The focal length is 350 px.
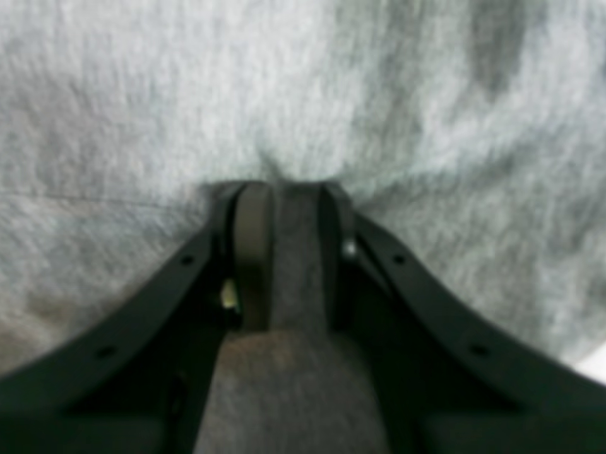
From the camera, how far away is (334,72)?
10.2cm

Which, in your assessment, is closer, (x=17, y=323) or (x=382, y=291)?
(x=382, y=291)

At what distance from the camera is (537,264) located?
0.105 meters

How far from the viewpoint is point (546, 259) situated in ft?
0.344

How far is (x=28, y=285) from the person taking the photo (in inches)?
4.26

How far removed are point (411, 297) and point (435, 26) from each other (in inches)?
3.16

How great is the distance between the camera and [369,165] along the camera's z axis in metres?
0.103

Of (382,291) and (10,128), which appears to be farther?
(10,128)

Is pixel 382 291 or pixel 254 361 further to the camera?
pixel 254 361

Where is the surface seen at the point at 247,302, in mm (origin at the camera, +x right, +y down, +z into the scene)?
(-15, 20, 93)

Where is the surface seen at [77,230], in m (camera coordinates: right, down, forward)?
(-0.071, 0.001, 0.107)

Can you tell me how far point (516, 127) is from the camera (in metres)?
0.101

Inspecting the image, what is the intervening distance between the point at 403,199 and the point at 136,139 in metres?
0.083

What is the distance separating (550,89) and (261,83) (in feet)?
0.274

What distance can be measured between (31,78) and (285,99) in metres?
0.079

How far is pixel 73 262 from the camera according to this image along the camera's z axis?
0.352 ft

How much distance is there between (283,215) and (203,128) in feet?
0.119

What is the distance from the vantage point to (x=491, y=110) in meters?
0.100

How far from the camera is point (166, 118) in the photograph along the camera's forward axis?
4.18 inches

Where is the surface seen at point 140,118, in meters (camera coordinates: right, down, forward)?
(-0.050, -0.034, 0.105)

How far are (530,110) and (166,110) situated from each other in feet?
0.354
